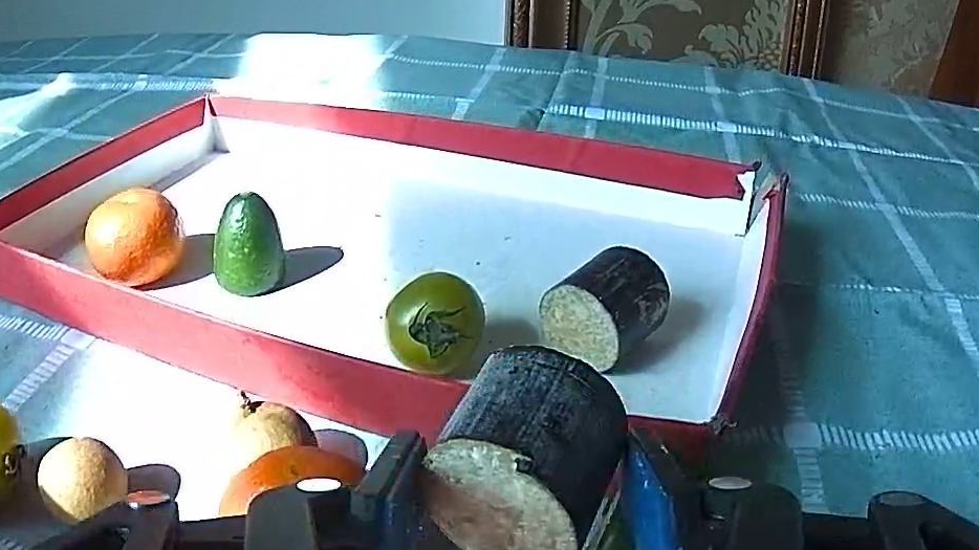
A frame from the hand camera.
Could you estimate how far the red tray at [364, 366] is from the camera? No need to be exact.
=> roughly 22 centimetres
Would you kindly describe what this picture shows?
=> A gripper holds a dark-skinned cut cylindrical piece of produce near a shallow open box containing several pieces of produce, with more lying outside it on a cloth-covered surface in patchy sunlight.
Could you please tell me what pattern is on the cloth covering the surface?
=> The cloth has a checked pattern of pale lines.
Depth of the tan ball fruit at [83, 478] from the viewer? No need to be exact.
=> roughly 18 centimetres
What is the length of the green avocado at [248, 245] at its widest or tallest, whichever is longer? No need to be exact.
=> roughly 4 centimetres
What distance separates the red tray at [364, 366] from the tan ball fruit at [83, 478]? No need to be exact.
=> roughly 9 centimetres
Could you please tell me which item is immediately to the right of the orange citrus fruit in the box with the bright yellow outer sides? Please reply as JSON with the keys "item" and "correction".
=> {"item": "a green, avocado-like object standing upright", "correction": "The outer sides of the box are red, not bright yellow."}
